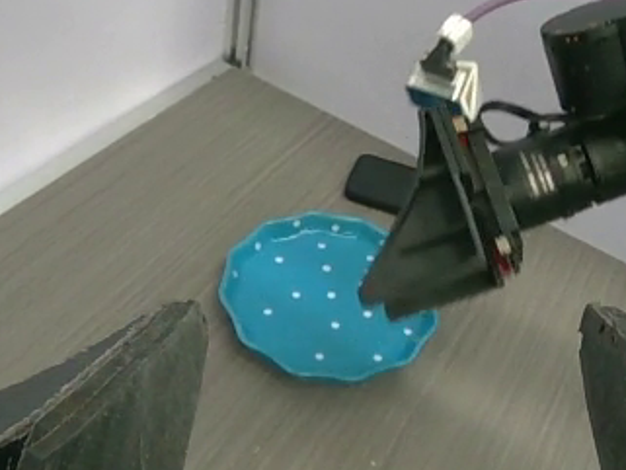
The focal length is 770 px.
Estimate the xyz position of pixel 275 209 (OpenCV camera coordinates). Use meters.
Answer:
(-0.036, -0.026, 0.796)

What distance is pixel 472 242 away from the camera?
0.44m

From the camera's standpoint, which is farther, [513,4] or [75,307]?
[513,4]

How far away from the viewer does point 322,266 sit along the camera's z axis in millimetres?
734

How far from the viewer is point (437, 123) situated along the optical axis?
443 mm

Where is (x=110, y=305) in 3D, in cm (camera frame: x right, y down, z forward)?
(-17.2, 6.0, 68.3)

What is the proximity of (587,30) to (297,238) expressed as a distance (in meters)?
0.40

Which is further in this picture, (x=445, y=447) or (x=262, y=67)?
(x=262, y=67)

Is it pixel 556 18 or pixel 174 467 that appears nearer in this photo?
pixel 174 467

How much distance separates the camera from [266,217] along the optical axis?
787 millimetres

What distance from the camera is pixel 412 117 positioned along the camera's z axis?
3.045ft

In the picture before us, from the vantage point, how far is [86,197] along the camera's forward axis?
772mm

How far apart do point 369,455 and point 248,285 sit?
0.19 metres

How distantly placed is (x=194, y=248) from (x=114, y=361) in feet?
2.09

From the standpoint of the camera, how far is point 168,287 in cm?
71.0

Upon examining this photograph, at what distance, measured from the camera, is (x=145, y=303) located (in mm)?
690

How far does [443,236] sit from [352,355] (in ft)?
0.81

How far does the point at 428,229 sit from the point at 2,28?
1.485 feet

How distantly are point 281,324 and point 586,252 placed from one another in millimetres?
358

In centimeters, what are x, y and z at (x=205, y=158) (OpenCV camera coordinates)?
(-11.3, -8.2, 84.0)

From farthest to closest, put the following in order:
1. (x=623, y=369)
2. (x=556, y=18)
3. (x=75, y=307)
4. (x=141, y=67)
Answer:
(x=141, y=67) → (x=75, y=307) → (x=556, y=18) → (x=623, y=369)

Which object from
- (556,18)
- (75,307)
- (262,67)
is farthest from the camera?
(262,67)

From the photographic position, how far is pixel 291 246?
0.75 metres
